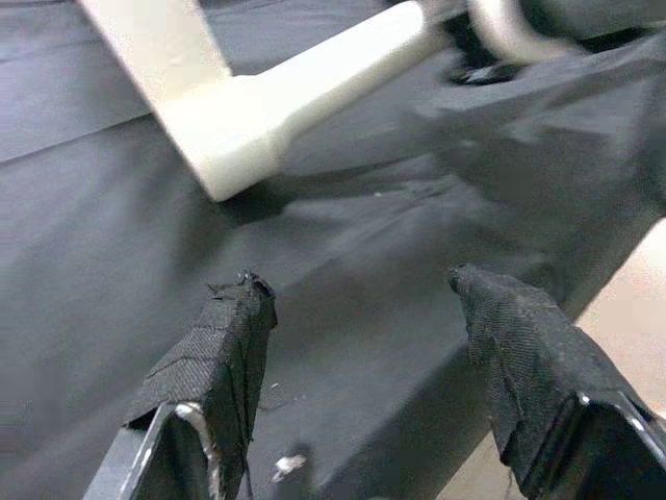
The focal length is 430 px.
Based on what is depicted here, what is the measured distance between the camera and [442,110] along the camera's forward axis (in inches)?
12.45

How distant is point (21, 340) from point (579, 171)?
1.005 feet

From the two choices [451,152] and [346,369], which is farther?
[451,152]

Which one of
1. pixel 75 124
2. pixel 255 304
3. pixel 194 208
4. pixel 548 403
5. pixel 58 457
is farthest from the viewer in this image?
pixel 75 124

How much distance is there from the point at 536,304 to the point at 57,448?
0.509 feet

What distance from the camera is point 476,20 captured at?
7.93 inches

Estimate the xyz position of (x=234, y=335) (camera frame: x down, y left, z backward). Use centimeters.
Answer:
(1.5, 1.7, -7.5)

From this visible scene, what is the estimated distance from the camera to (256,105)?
8.61 inches

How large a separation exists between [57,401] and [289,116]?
162 mm

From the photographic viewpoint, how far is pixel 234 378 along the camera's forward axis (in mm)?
73

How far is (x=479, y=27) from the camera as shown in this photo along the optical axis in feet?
0.671

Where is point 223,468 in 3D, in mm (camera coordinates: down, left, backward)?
(36, 18, -70)

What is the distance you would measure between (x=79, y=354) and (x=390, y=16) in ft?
0.728

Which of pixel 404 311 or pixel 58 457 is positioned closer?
pixel 58 457

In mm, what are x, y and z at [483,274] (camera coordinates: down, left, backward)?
(6, -35, -98)

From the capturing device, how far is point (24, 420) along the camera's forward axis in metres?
0.148

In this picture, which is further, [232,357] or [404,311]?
[404,311]

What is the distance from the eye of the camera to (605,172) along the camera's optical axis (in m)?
0.259

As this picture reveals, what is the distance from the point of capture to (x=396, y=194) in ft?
0.799

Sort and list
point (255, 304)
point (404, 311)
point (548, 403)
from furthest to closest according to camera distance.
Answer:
point (404, 311) > point (255, 304) > point (548, 403)

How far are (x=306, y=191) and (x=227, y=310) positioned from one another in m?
0.171

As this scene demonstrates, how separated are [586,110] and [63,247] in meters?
0.359

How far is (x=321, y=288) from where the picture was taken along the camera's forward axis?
0.629 ft
